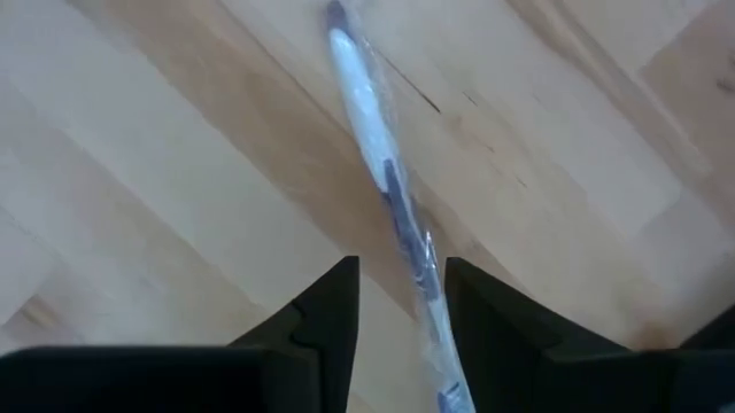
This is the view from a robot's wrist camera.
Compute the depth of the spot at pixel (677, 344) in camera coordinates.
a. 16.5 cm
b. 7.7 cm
a. 16.5 cm
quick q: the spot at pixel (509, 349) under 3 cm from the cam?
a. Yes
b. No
b. No
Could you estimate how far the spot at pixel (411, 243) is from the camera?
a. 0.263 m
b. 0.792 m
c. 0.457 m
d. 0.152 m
d. 0.152 m
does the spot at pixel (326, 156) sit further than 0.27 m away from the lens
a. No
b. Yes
a. No
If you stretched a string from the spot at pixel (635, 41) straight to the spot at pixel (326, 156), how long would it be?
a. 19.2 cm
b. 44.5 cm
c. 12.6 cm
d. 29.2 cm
c. 12.6 cm
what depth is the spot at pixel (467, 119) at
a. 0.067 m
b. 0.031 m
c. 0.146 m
c. 0.146 m
